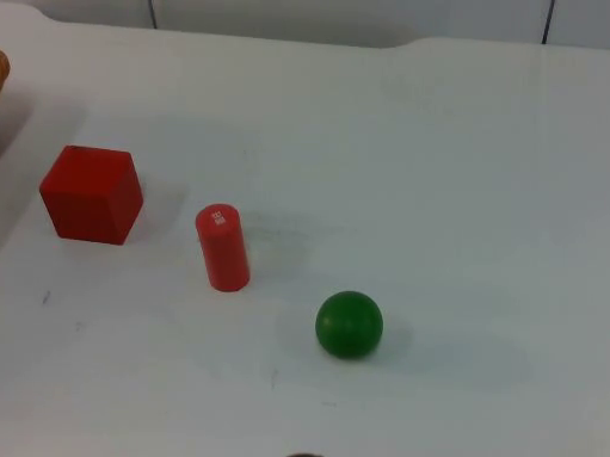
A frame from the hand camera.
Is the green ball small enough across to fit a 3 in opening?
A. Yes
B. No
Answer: A
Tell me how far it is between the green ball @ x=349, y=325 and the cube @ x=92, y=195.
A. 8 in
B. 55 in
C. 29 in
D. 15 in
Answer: A
